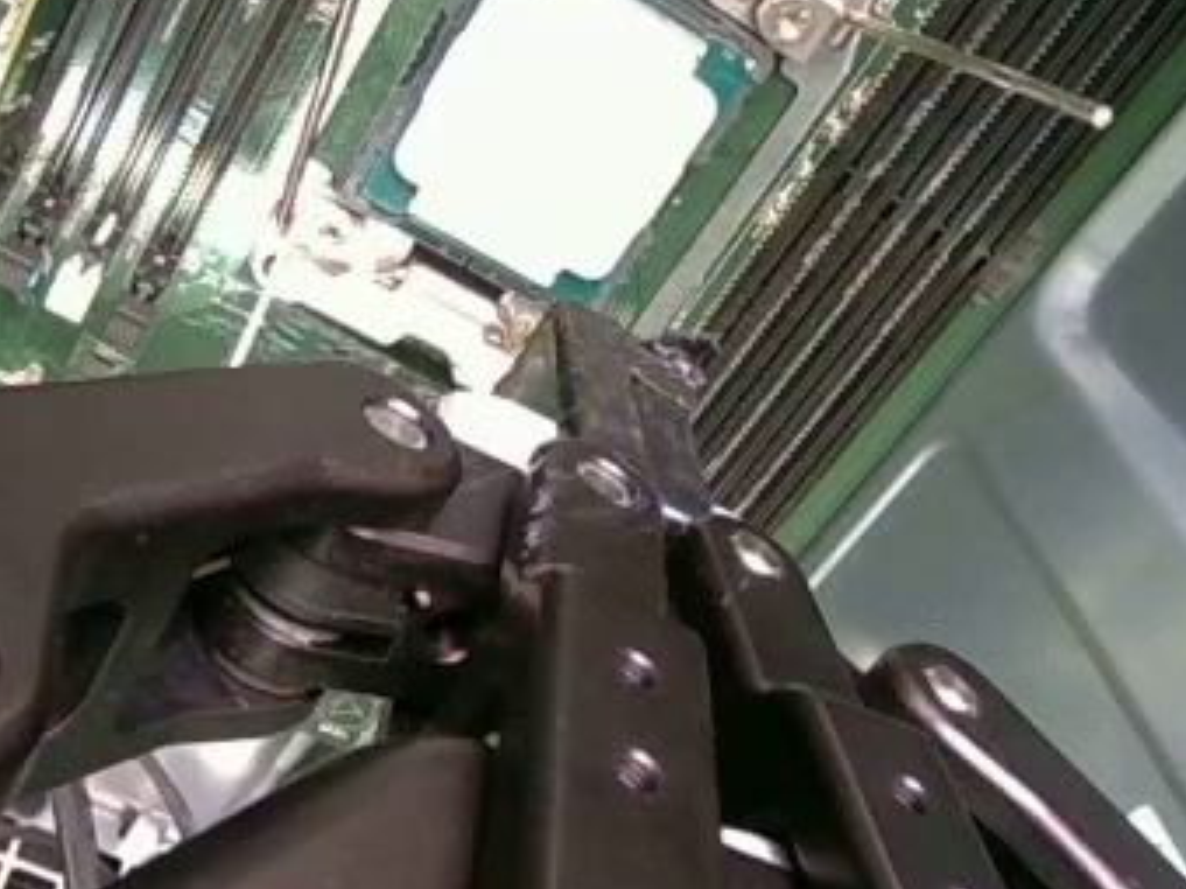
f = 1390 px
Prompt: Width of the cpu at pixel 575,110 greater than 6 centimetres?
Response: No.

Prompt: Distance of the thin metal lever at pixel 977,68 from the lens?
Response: Depth: 22.1 centimetres.

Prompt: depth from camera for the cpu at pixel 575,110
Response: The depth is 22.5 centimetres.

